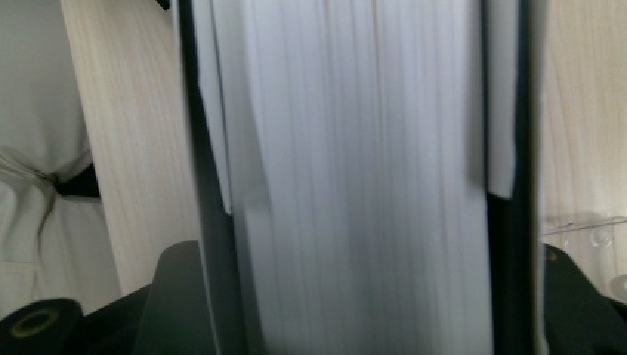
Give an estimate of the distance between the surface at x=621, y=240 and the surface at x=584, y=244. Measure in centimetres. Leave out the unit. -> 3.1
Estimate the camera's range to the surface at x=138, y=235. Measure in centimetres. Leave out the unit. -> 24.6
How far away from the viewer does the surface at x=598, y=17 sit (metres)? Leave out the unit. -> 0.253
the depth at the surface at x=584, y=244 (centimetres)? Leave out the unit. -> 26.4
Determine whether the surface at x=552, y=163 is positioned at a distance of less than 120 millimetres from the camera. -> nope
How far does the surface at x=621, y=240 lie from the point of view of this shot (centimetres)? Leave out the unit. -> 26.5
